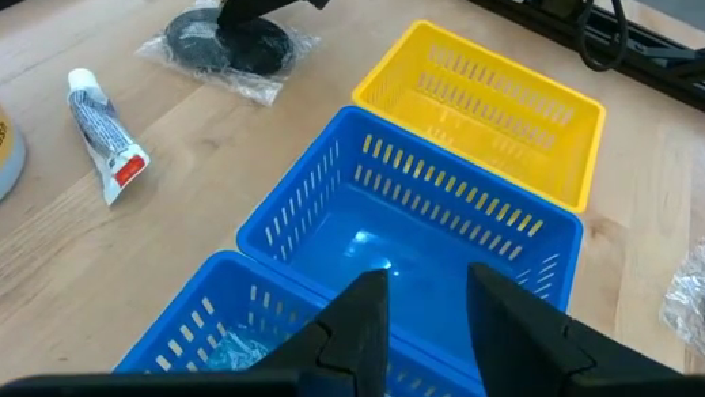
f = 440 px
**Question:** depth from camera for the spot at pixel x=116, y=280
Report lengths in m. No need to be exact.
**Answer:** Approximately 0.24 m.

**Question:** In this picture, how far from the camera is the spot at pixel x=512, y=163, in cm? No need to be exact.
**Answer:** Around 33 cm.

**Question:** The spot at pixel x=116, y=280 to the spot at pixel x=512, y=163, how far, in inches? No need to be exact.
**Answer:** Around 11 in, point to point.

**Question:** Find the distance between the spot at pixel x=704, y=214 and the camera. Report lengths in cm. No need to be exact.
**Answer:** It's about 33 cm away.

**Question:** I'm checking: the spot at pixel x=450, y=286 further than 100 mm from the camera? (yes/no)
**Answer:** yes

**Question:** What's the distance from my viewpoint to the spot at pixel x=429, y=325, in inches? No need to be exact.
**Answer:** It's about 10 in away.

